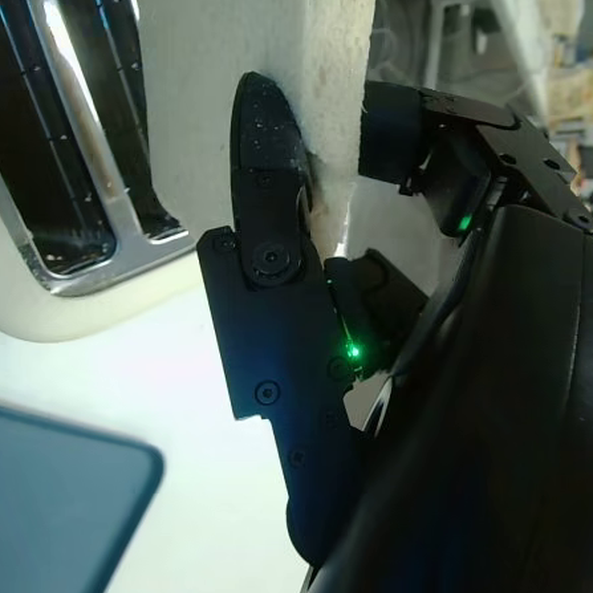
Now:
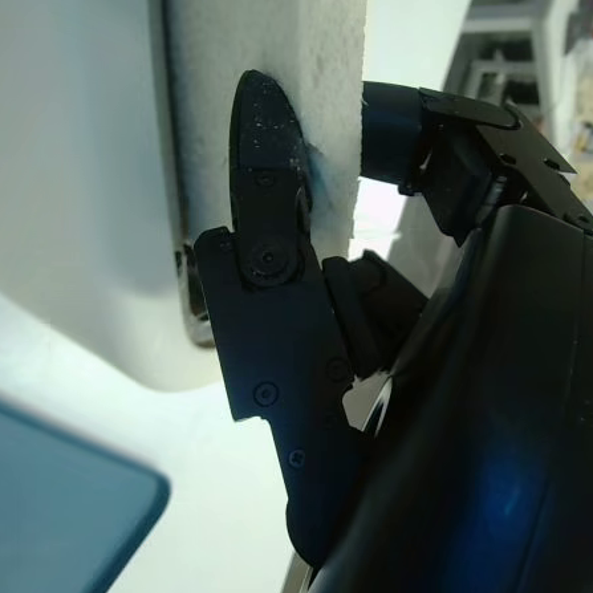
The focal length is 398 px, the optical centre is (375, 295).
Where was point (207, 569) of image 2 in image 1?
[225, 532]
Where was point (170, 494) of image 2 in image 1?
[164, 469]
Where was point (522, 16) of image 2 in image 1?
out of view
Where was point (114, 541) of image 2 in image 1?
[117, 517]
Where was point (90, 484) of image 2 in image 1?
[77, 469]
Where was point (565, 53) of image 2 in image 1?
out of view
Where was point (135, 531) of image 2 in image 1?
[137, 505]
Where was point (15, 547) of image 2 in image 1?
[16, 533]
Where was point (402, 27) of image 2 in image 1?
out of view
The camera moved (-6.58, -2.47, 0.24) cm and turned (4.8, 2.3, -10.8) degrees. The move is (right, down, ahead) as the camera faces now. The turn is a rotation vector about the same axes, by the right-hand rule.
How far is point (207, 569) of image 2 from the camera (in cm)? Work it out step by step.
Same point in image 1: (225, 532)
Lens distortion: small
Without the rotation = (225, 532) rotated by (-4.8, -2.3, 10.8) degrees = (149, 547)
Shift in x = 149 - 207 = -58 px
Pixels from centre = 149 - 375 = -226 px
Depth = (focal length * move right - pixels from centre * move ahead) / shift = (398 * (-6.58) - (-226) * 0.24) / (-58) = (-2618.84 - (-54.24)) / (-58) = -2564.6 / (-58) = 44.2 cm
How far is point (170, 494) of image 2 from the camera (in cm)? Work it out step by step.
Same point in image 1: (164, 469)
Lens distortion: small
Without the rotation = (164, 469) rotated by (-4.8, -2.3, 10.8) degrees = (100, 467)
Shift in x = 100 - 170 = -70 px
Pixels from centre = 100 - 375 = -275 px
Depth = (focal length * move right - pixels from centre * move ahead) / shift = (398 * (-6.58) - (-275) * 0.24) / (-70) = (-2618.84 - (-66)) / (-70) = -2552.84 / (-70) = 36.5 cm
